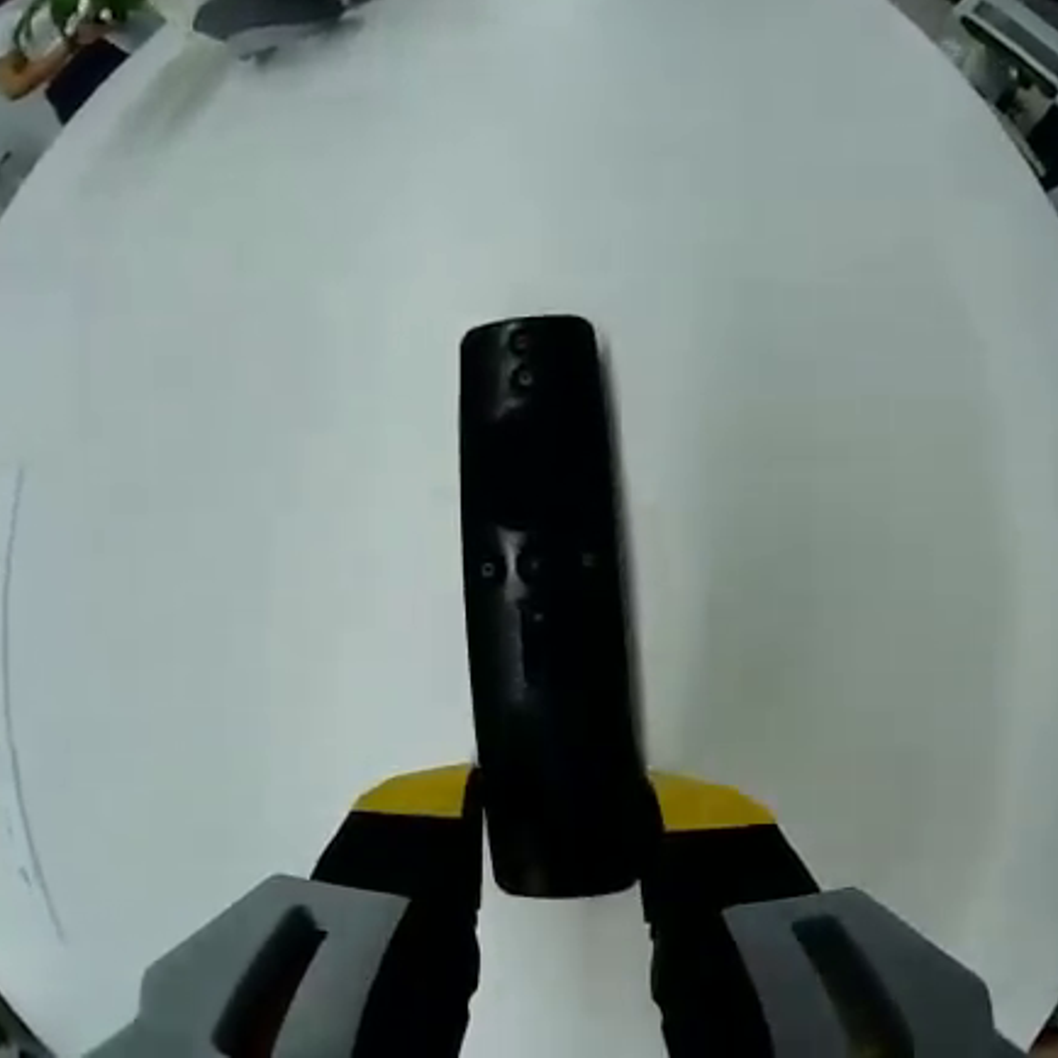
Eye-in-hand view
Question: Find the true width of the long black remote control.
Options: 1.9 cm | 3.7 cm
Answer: 3.7 cm

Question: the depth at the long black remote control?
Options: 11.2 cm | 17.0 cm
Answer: 11.2 cm

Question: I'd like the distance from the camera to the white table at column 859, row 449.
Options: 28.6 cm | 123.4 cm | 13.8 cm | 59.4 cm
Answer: 13.8 cm

